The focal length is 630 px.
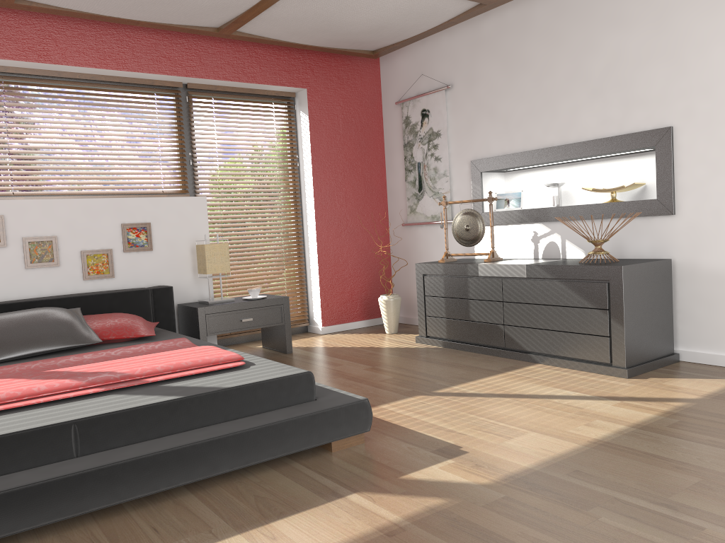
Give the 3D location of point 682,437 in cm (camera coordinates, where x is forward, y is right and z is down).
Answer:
(244, 125, 65)

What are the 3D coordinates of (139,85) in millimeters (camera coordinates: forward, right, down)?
(4710, -1670, -1394)

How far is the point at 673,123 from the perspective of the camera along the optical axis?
3.62 metres

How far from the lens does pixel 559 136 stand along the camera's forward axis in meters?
4.26

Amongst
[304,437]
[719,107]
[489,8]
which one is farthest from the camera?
[489,8]

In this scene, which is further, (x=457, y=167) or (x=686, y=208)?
(x=457, y=167)

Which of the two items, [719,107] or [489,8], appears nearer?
[719,107]

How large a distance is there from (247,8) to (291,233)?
1.96m

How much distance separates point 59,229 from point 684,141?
3.90m

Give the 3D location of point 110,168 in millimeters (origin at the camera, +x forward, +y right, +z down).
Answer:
(4567, -1831, -749)

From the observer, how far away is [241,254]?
5.18 metres

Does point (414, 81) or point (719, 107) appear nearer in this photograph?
point (719, 107)

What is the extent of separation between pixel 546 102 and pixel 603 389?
2.09 meters

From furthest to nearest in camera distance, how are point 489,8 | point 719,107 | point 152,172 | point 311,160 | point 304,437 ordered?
point 311,160
point 152,172
point 489,8
point 719,107
point 304,437

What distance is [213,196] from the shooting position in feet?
16.5

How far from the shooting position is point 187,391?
2.37m

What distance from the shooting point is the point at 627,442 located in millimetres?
2424

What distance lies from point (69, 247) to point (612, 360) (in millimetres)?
3455

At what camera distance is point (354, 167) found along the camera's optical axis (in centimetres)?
561

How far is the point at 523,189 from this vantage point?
191 inches

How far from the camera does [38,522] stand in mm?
1869

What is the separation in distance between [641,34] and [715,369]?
1.99 meters

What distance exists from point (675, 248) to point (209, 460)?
9.55ft
